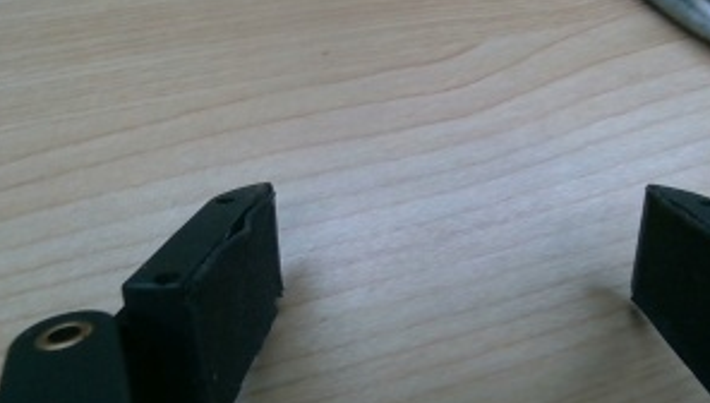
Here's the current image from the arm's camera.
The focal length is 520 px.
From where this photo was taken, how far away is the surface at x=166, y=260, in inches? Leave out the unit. 2.7
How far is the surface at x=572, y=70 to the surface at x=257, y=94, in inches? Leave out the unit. 3.2
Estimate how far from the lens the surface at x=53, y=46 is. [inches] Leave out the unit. 5.8
